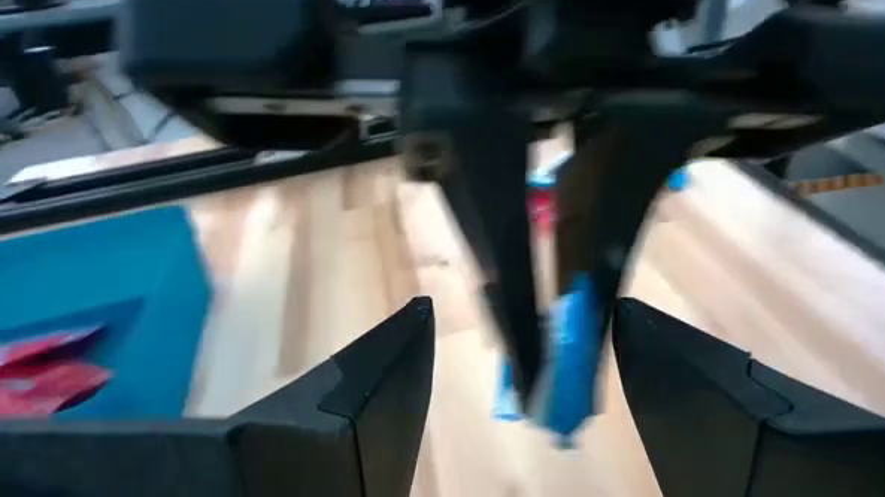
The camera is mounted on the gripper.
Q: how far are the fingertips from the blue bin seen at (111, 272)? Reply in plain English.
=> Distance from the fingertips to the blue bin seen at (111, 272): 38.6 centimetres.
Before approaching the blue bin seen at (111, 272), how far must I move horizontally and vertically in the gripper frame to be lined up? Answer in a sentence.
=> Move the gripper 29.2 centimetres left and 9.7 centimetres down.
